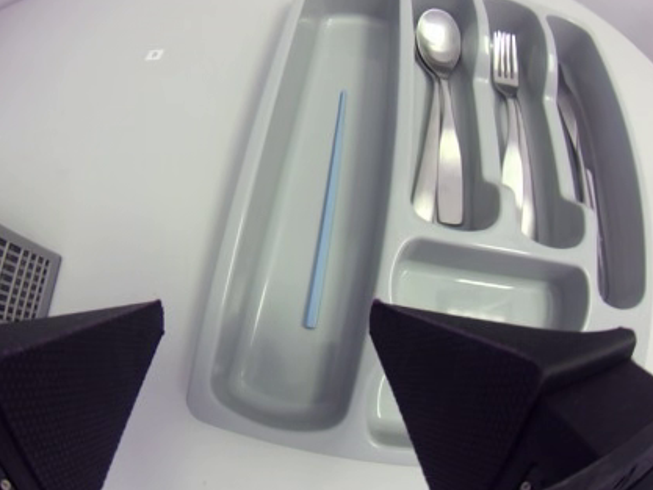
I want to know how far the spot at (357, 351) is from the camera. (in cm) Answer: about 17.8cm
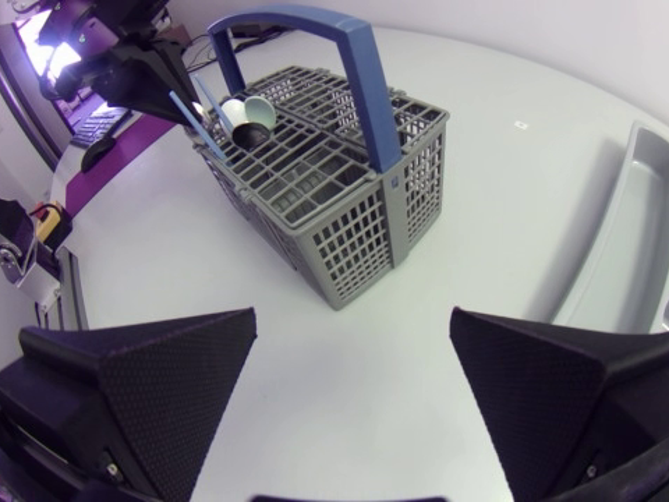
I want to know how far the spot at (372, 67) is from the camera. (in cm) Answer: about 14.1cm
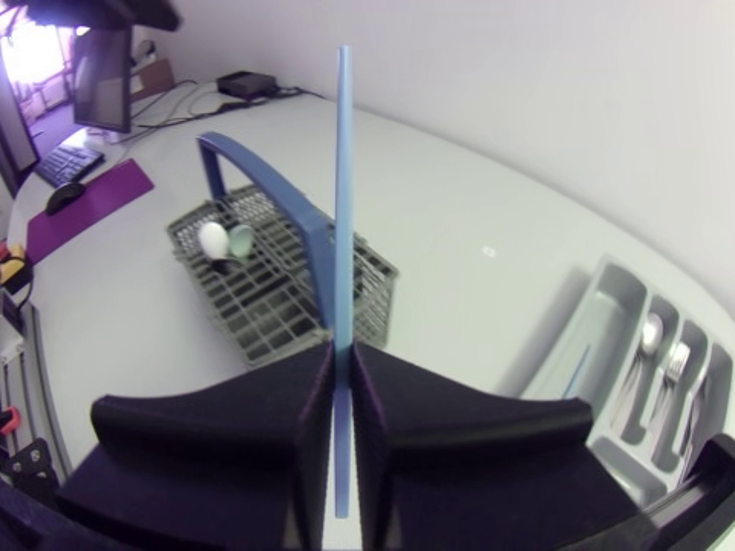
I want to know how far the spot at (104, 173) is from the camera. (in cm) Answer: about 68.4cm
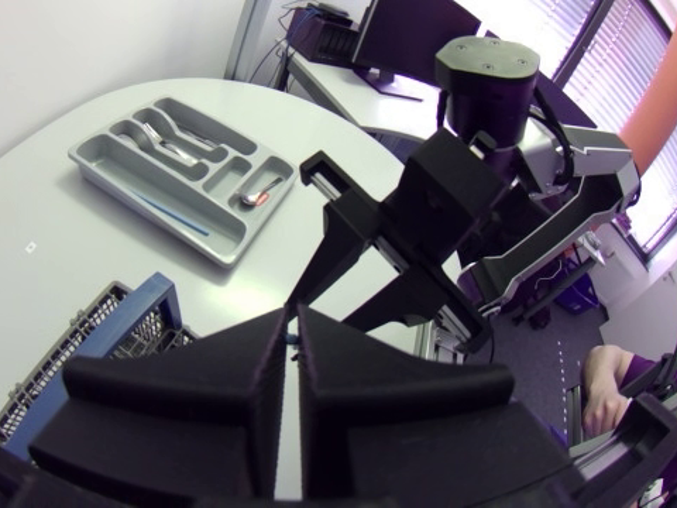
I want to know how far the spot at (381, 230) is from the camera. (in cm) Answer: about 18.6cm
